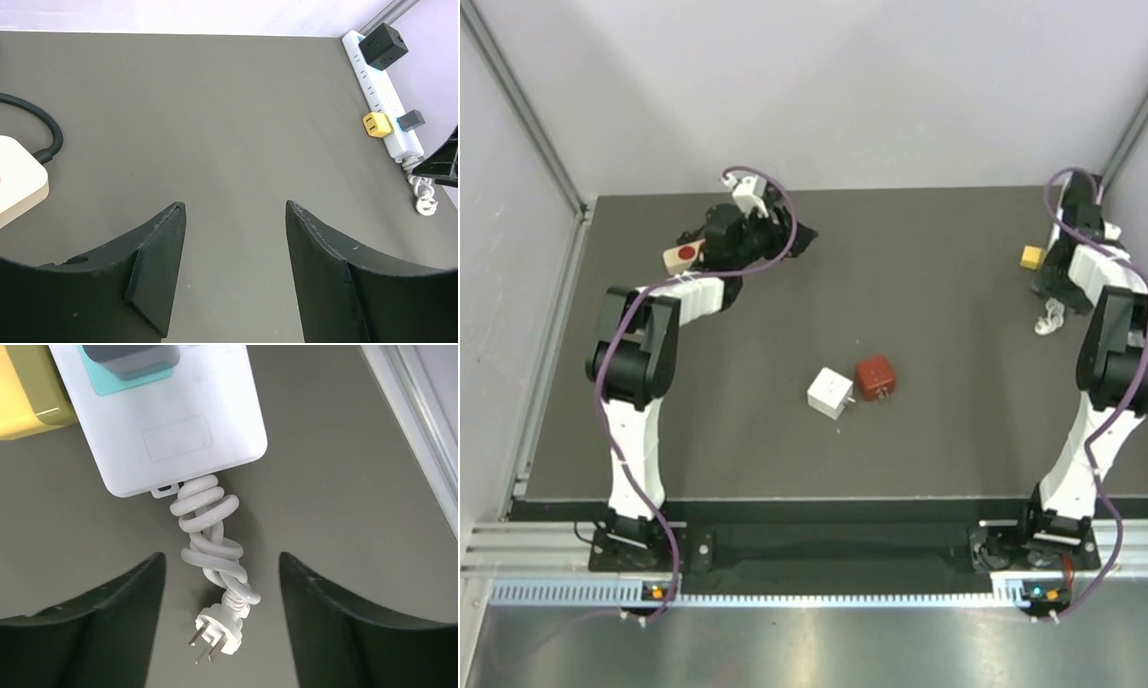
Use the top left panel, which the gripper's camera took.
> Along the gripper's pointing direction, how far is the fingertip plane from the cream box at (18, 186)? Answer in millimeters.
Close to 31mm.
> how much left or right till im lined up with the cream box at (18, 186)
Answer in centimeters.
Best guess: 14.3cm left.
